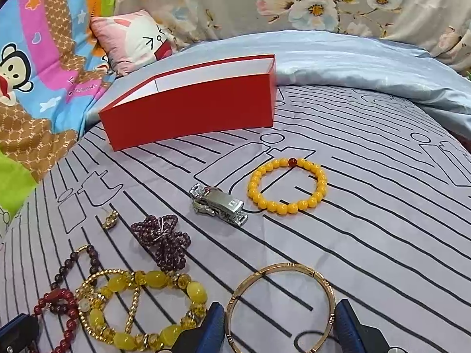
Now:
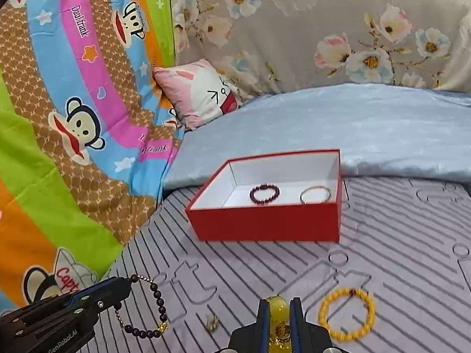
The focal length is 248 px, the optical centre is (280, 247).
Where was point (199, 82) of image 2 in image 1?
[135, 29]
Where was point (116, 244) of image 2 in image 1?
[32, 183]
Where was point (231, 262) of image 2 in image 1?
[144, 159]
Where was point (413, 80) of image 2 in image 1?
[359, 29]
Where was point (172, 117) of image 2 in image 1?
[104, 63]
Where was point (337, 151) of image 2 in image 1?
[271, 57]
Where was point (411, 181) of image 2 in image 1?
[354, 89]
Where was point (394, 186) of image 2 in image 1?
[336, 91]
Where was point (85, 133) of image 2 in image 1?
[15, 76]
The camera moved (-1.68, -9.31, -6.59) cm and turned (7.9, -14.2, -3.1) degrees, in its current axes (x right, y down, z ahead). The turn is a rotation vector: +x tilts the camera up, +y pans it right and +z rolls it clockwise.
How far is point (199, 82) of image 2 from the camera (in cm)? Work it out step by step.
Match in image 1: (135, 29)
Lens distortion: too large to triangulate
Estimated depth ≈ 85.3 cm
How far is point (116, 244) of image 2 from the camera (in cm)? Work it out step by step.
Match in image 1: (32, 183)
Lens distortion: too large to triangulate
Estimated depth ≈ 46.8 cm
